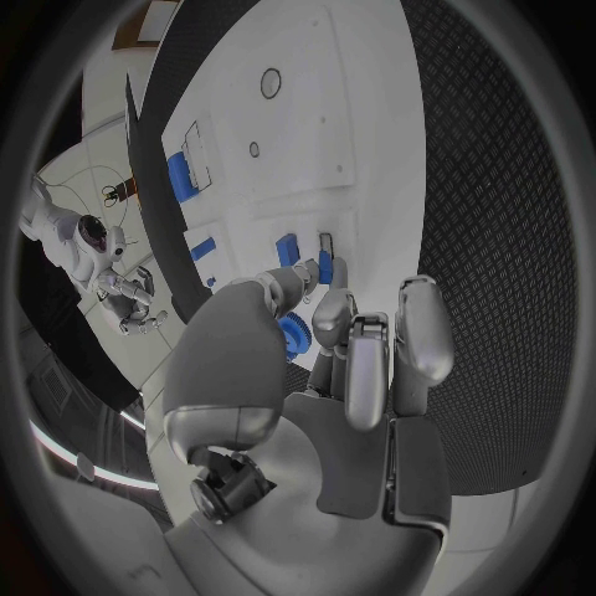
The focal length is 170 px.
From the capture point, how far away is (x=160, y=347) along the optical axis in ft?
5.325

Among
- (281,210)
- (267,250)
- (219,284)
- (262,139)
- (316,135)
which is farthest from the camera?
(219,284)

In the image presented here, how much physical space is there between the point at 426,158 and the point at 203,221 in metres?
0.295

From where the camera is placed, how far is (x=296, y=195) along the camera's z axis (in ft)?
0.449

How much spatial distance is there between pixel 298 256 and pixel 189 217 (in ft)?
0.809

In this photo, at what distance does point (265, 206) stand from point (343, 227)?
0.277 feet

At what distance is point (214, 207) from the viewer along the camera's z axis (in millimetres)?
208

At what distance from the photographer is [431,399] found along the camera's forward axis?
6.34 inches

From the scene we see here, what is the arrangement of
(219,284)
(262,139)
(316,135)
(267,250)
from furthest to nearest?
1. (219,284)
2. (267,250)
3. (262,139)
4. (316,135)

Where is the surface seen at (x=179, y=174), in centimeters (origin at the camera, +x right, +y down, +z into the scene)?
(-17.3, -14.2, 17.8)

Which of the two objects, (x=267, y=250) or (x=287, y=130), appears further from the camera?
(x=267, y=250)

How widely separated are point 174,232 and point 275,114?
419mm

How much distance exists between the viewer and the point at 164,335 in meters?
1.622

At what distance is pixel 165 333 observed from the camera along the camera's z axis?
1.630m

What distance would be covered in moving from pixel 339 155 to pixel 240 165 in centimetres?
11.0

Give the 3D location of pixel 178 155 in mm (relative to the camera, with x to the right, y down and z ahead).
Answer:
(-172, -161, 166)

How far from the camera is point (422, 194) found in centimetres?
8.6

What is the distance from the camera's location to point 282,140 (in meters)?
0.111

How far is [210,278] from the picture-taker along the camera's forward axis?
0.278m

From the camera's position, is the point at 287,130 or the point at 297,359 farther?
the point at 297,359

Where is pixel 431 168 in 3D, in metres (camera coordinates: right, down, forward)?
(0.089, -0.071, 0.079)

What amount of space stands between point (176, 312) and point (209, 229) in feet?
4.067

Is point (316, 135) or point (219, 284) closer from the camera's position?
point (316, 135)
